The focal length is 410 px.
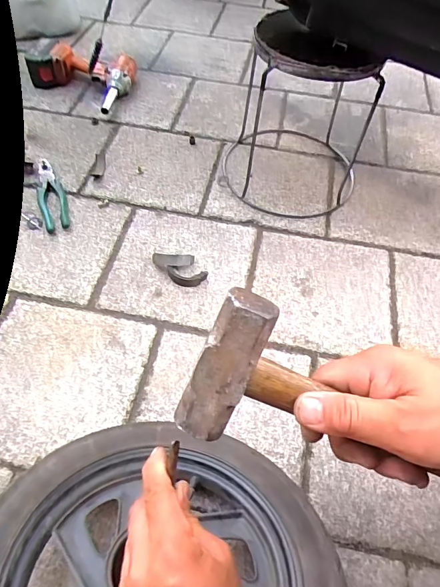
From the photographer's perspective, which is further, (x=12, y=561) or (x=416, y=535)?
(x=416, y=535)

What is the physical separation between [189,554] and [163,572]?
20 mm

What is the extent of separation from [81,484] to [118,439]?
0.060 metres

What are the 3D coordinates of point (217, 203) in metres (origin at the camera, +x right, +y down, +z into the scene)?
(-0.006, -0.181, 0.822)

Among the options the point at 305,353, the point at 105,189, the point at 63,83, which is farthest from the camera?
the point at 63,83

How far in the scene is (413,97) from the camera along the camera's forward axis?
43.26 inches

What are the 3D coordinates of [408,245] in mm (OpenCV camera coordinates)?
(364, -92, 786)

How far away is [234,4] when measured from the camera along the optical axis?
1285mm

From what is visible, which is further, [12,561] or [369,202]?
[369,202]

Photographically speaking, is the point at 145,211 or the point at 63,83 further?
the point at 63,83

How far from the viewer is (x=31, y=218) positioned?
754mm

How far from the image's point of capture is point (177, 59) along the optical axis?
3.602 feet

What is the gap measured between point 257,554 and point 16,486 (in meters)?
0.255

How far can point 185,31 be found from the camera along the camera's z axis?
3.886 feet

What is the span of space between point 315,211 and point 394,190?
8.47 inches

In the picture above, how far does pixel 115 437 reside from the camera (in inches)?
18.92

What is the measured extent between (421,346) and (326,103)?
0.696m

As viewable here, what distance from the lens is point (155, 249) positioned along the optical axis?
29.33 inches

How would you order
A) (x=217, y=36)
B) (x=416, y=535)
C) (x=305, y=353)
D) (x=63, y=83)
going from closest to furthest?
1. (x=416, y=535)
2. (x=305, y=353)
3. (x=63, y=83)
4. (x=217, y=36)

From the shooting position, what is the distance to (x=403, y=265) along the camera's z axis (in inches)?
29.92

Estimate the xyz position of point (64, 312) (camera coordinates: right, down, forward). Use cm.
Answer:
(-25.1, 3.1, 65.7)

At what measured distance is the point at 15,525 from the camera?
378 millimetres

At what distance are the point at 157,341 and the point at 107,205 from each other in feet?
1.011
